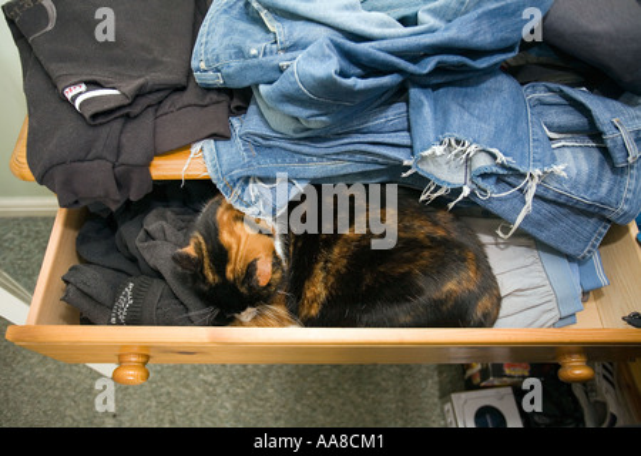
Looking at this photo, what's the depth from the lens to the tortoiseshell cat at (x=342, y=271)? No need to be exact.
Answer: 882 mm
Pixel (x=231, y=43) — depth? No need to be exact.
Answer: 775 mm
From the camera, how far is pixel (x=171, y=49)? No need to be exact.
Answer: 811 mm
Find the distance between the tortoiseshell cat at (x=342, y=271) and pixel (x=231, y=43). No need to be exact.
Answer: 300 mm
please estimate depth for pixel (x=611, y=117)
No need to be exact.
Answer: 775 mm
